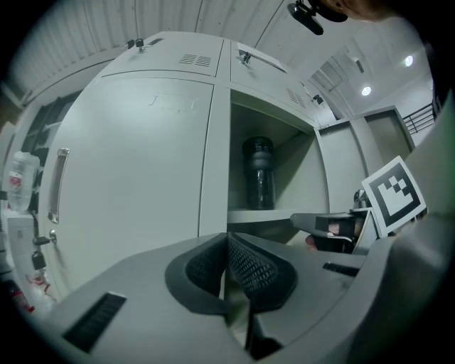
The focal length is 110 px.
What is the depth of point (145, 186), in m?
0.10
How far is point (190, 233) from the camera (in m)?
0.10
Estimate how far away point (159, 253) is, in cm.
6.0
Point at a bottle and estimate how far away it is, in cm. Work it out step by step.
Position in the image: (259, 173)
Edges: (244, 173), (273, 173)
Apparent span = 273 − 244 = 29 px
Physical span ≈ 7.2 cm
Distance = focal length × physical span / apparent span = 110 × 7.2 / 29 = 27.3 cm
